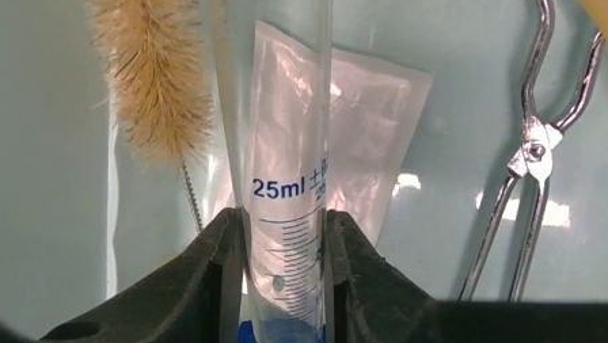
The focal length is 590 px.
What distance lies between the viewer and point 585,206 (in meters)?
0.181

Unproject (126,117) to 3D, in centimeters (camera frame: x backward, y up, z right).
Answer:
(-15.6, 1.4, -4.7)

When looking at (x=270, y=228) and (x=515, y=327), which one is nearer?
(x=515, y=327)

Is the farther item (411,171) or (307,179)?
(411,171)

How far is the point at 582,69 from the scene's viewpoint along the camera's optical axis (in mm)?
167

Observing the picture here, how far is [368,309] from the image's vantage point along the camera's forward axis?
0.082 m

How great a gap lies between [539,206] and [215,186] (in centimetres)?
10.5

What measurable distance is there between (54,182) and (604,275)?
166 mm

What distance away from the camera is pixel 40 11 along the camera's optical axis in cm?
13.2

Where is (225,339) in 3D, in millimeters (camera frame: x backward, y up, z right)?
(-119, -34, -15)

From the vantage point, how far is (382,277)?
0.096 metres

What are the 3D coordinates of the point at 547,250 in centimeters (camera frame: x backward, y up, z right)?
(-18.9, -2.5, 7.9)

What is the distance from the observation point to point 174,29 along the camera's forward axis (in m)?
0.143

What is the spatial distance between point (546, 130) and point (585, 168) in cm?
1.8

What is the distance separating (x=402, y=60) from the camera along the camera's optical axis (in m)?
0.181

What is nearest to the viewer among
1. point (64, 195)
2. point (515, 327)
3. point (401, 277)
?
point (515, 327)

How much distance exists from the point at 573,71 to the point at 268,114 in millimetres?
100

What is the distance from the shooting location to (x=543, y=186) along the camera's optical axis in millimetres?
180

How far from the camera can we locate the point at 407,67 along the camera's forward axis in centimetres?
18.1

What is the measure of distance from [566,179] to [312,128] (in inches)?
3.85

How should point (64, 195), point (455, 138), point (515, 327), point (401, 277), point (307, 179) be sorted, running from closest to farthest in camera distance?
1. point (515, 327)
2. point (401, 277)
3. point (307, 179)
4. point (64, 195)
5. point (455, 138)

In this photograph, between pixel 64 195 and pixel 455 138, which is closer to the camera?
pixel 64 195

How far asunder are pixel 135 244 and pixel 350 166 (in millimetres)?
75
